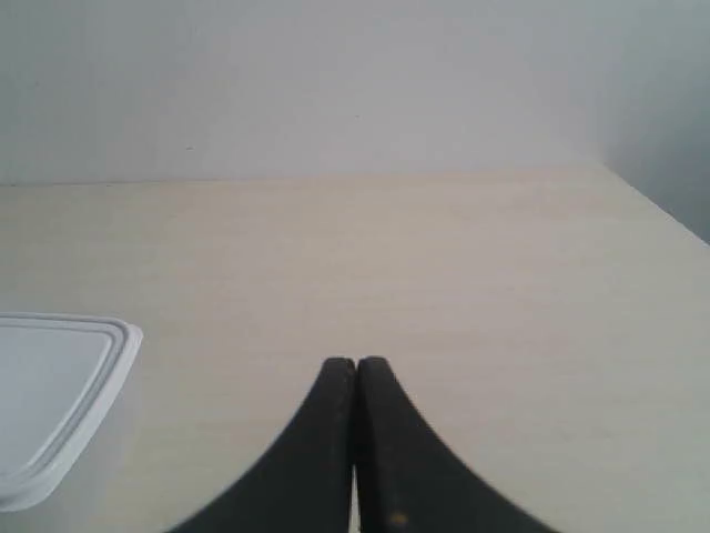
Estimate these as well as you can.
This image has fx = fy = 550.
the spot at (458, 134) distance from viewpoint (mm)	681
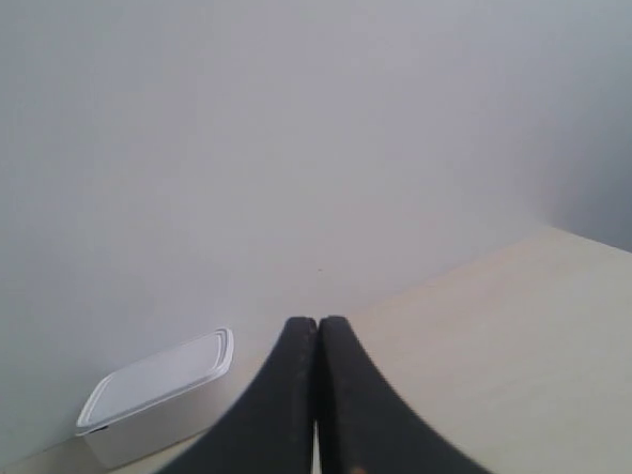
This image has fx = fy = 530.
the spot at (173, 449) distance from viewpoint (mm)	600
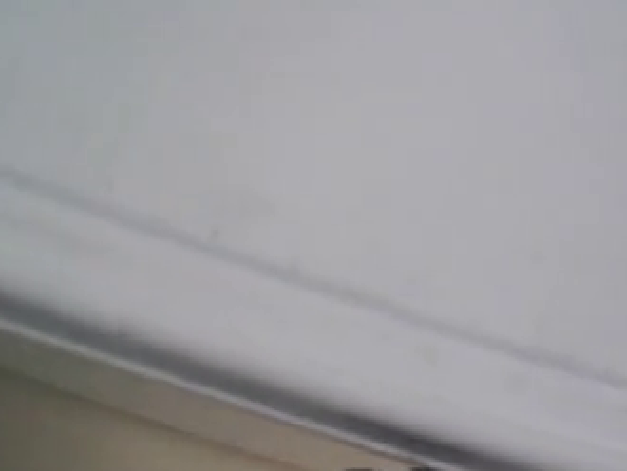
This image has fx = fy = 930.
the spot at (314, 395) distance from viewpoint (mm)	144
